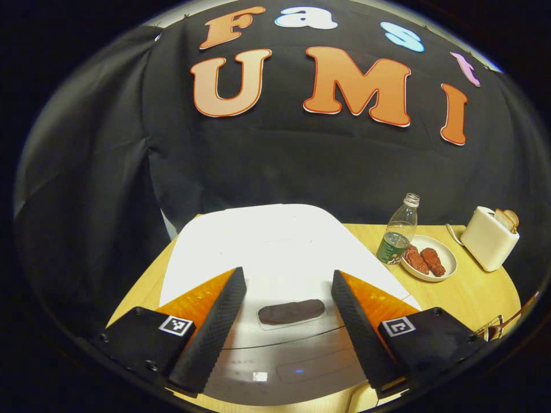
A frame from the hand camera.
Prompt: Find the real distance, not the image one, between the point at (271,125) and the point at (361,281). A rough figure will do.
Response: 557 mm

Prompt: How far back from the lens is the point at (361,281)? A rough figure will do.
Response: 119 mm

Prompt: How far from the point at (378,320) is the point at (422,244)? A rough figure will do.
Response: 516 mm

Prompt: what depth is the point at (435,261) at
A rough figure will do.
Response: 330 mm

